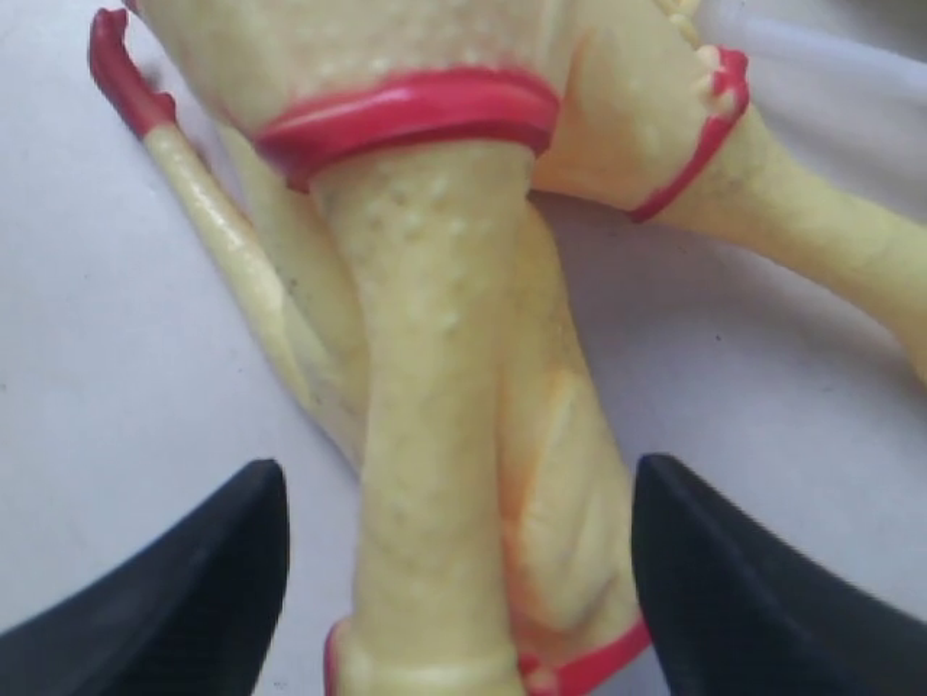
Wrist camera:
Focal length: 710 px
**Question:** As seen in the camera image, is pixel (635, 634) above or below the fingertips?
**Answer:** Below

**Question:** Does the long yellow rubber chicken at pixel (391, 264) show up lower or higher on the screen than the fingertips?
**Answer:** Higher

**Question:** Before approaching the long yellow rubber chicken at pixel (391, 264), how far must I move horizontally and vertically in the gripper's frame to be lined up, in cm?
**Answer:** Left: 1.0 cm and up: 4.1 cm

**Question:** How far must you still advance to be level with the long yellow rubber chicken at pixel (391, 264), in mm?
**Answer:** 6 mm

